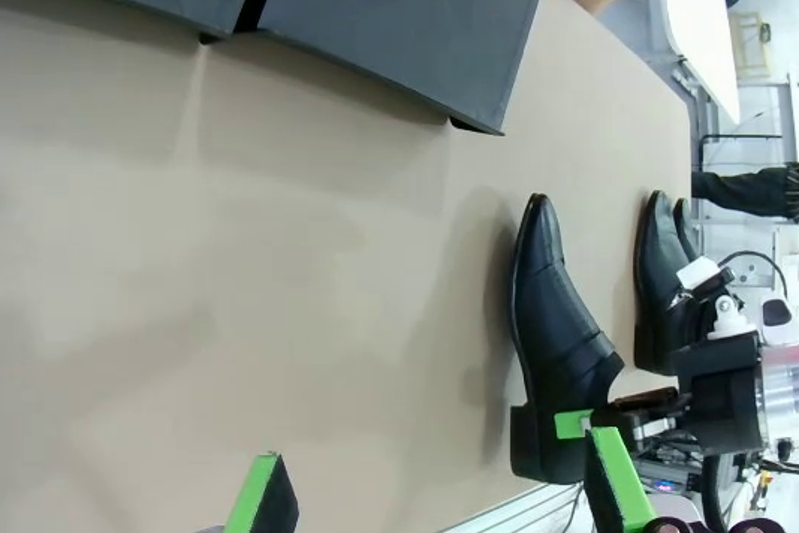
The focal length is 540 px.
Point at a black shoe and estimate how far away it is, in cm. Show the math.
Location: (572, 364)
Opposite edges: (514, 339), (607, 338)
Size in pixels = sqrt((607 - 514)**2 + (339 - 338)**2) = 93 px
Physical size ~ 8.5 cm
Distance = focal length * physical size / size in pixels = 540 * 8.5 / 93 = 49.4 cm
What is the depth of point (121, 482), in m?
0.275
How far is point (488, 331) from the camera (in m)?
0.514
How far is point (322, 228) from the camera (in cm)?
37.0
